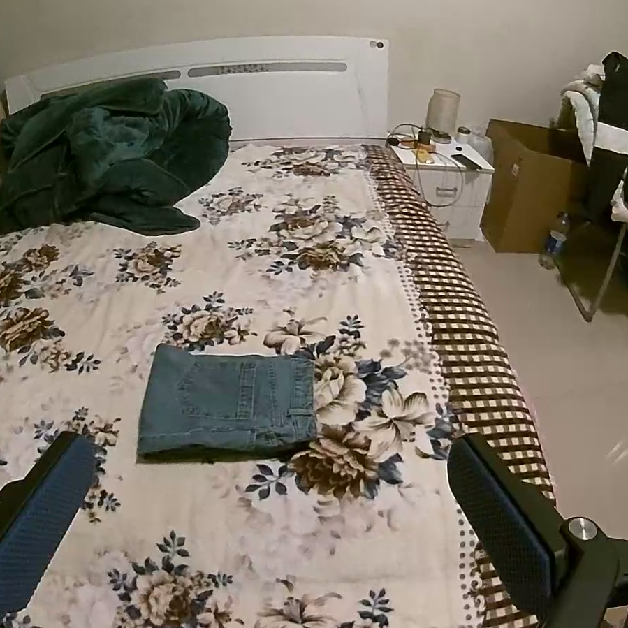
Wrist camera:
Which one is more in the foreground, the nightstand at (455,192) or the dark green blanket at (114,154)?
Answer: The dark green blanket.
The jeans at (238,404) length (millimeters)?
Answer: 316 millimeters.
